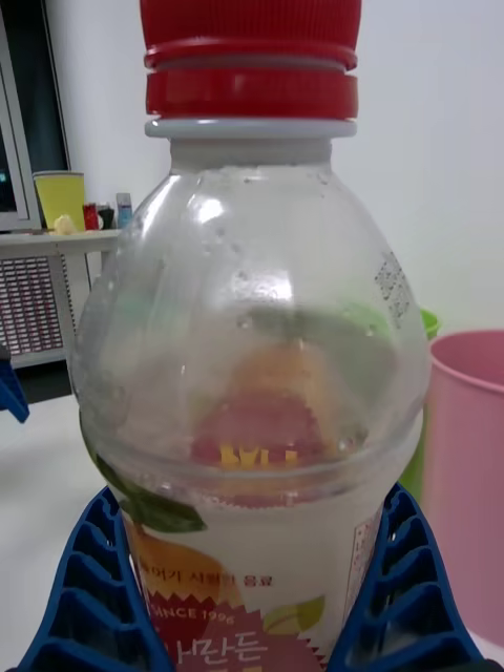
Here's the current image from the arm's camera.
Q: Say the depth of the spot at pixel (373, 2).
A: It's roughly 54.5 centimeters from the lens.
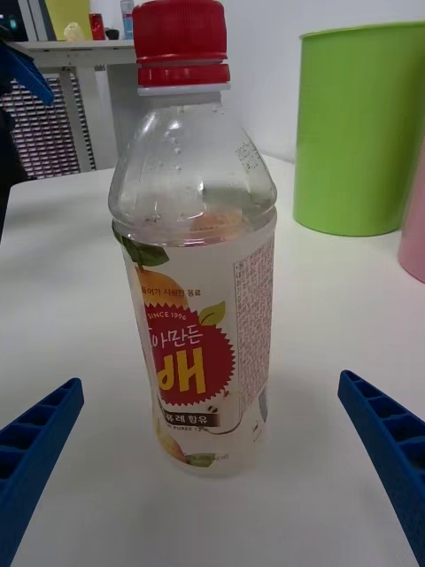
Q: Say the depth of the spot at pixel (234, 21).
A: It's roughly 88.9 centimeters from the lens.
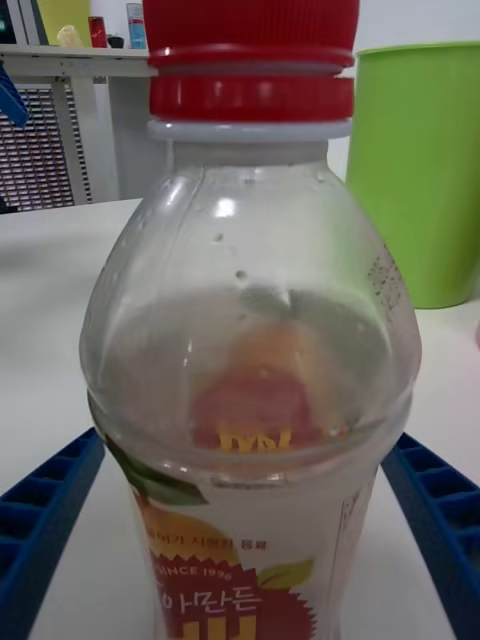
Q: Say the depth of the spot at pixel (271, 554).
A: It's roughly 7.2 centimeters from the lens.
